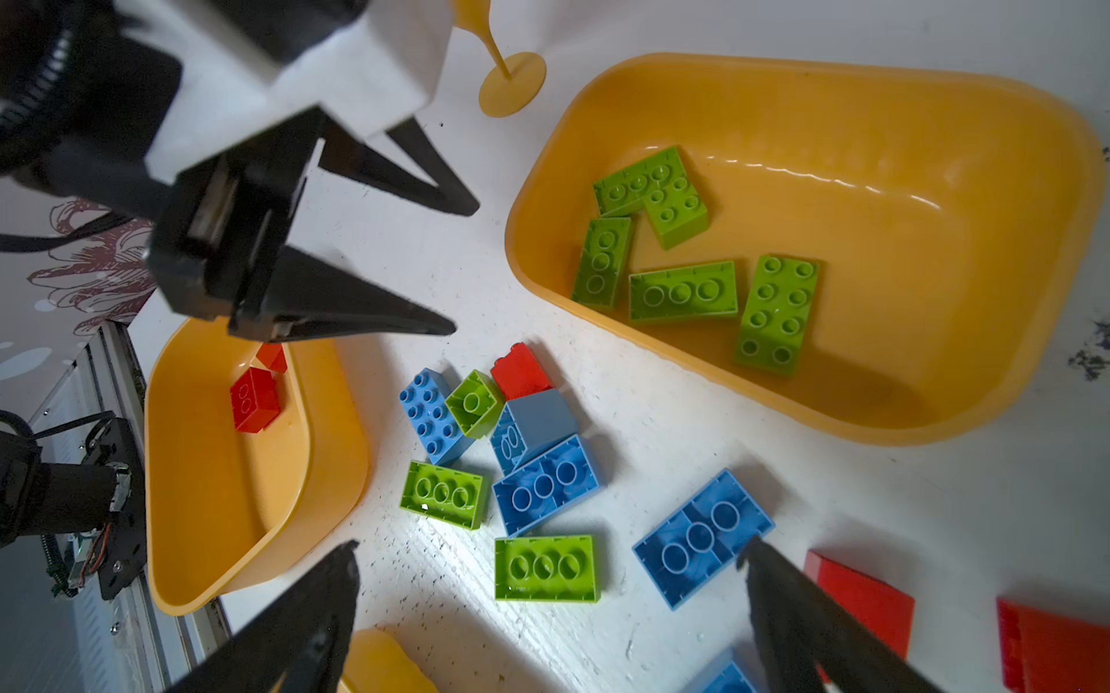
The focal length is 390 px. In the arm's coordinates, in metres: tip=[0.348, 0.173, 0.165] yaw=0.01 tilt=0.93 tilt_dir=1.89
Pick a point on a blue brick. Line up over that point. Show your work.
Blue brick: at (688, 550)
Spot straight below the gripper: (643, 536)
Gap right in the picture ≈ 0.022 m
Gap up in the picture ≈ -0.005 m
Picture right, in the arm's axes = (cos(yaw), sin(yaw)) = (cos(0.01), sin(0.01)) = (1.000, 0.010)
Picture up, in the arm's axes = (-sin(yaw), cos(yaw)) = (-0.010, 1.000)
Move = gap right * picture right + gap up * picture up = 0.022 * (1.000, 0.010) + (-0.005) * (-0.010, 1.000) = (0.022, -0.005) m
Target = tip + move = (0.348, 0.173) + (0.022, -0.005) = (0.370, 0.168) m
Length of the move = sqrt(0.022^2 + (-0.005)^2) = 0.023 m
Lined up to begin with (within 0.02 m)? 0.023 >= 0.02, so no
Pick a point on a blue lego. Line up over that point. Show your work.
Blue lego: at (537, 422)
Spot straight below the gripper: (643, 536)
Gap right in the picture ≈ -0.056 m
Gap up in the picture ≈ 0.060 m
Picture right, in the arm's axes = (cos(yaw), sin(yaw)) = (cos(0.01), sin(0.01)) = (1.000, 0.010)
Picture up, in the arm's axes = (-sin(yaw), cos(yaw)) = (-0.010, 1.000)
Move = gap right * picture right + gap up * picture up = -0.056 * (1.000, 0.010) + 0.060 * (-0.010, 1.000) = (-0.057, 0.059) m
Target = tip + move = (0.348, 0.173) + (-0.057, 0.059) = (0.291, 0.232) m
Length of the move = sqrt((-0.057)^2 + 0.059^2) = 0.082 m
Lined up to begin with (within 0.02 m)? 0.082 >= 0.02, so no
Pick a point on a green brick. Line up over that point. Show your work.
Green brick: at (545, 566)
Spot straight below the gripper: (643, 536)
Gap right in the picture ≈ -0.063 m
Gap up in the picture ≈ -0.016 m
Picture right, in the arm's axes = (cos(yaw), sin(yaw)) = (cos(0.01), sin(0.01)) = (1.000, 0.010)
Picture up, in the arm's axes = (-sin(yaw), cos(yaw)) = (-0.010, 1.000)
Move = gap right * picture right + gap up * picture up = -0.063 * (1.000, 0.010) + (-0.016) * (-0.010, 1.000) = (-0.063, -0.017) m
Target = tip + move = (0.348, 0.173) + (-0.063, -0.017) = (0.285, 0.156) m
Length of the move = sqrt((-0.063)^2 + (-0.017)^2) = 0.065 m
Lined up to begin with (within 0.02 m)? 0.065 >= 0.02, so no
